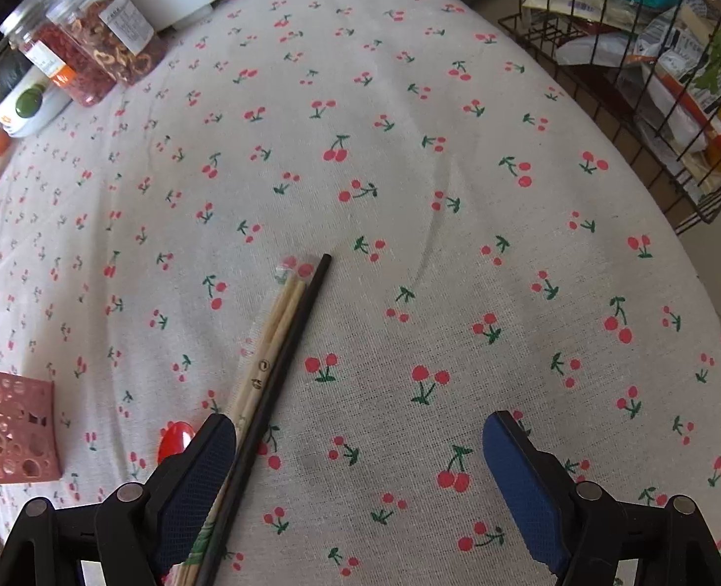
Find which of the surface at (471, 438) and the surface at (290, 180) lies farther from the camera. the surface at (290, 180)
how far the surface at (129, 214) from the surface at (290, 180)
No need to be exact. about 11 centimeters
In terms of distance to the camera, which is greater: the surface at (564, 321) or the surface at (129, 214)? the surface at (129, 214)
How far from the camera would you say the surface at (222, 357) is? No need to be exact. about 15 centimeters
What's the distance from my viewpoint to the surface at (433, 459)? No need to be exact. about 12 centimeters
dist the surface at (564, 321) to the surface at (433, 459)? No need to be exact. about 7 centimeters
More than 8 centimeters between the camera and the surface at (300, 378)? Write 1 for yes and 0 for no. 1
